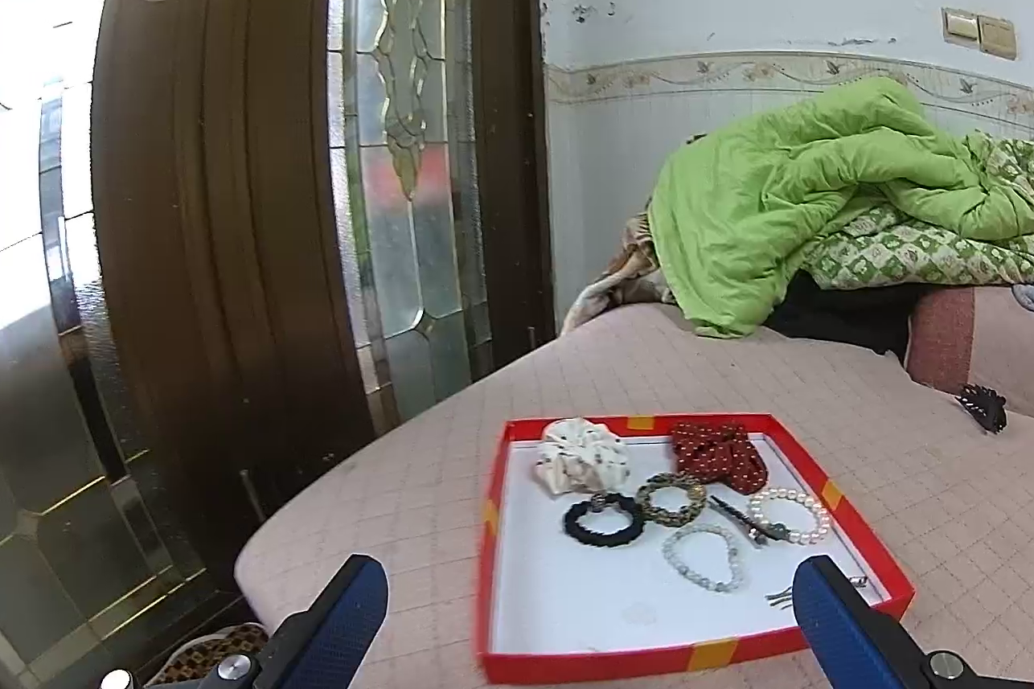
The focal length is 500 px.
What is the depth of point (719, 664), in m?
0.25
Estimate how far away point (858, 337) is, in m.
0.74
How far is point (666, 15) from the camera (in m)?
0.89
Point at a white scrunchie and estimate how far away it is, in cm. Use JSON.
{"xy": [584, 456], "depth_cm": 37.2}
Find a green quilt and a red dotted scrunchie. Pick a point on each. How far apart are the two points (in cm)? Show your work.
Green quilt: at (821, 201), depth: about 71.8 cm
Red dotted scrunchie: at (716, 447), depth: about 40.7 cm
Difference in the image plane: about 48.4 cm
Depth difference = 71.8 - 40.7 = 31.1 cm
Distance = sqrt(difference in the image plane^2 + depth difference^2) = sqrt(48.4^2 + 31.1^2) = 57.5 cm
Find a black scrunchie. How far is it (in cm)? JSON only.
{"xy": [603, 518], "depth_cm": 36.9}
